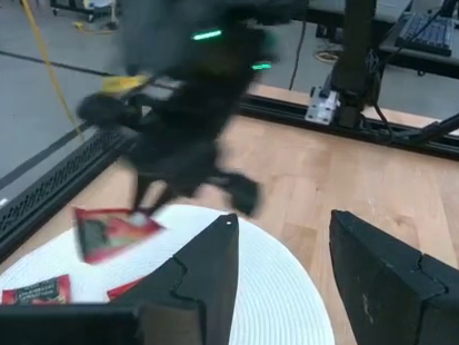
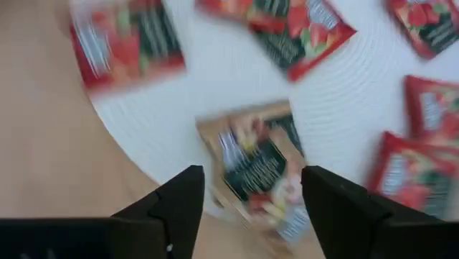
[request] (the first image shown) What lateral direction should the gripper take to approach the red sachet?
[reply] left
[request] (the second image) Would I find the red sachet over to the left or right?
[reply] right
